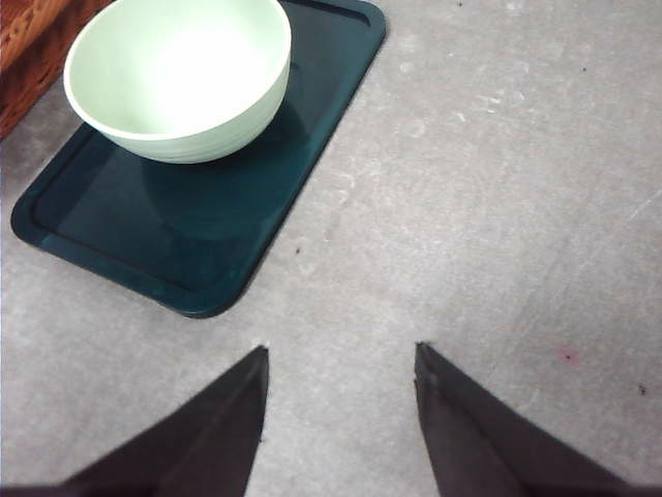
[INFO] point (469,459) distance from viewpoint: 8.4 cm
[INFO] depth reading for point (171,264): 27.6 cm
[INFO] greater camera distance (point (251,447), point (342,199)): point (342,199)
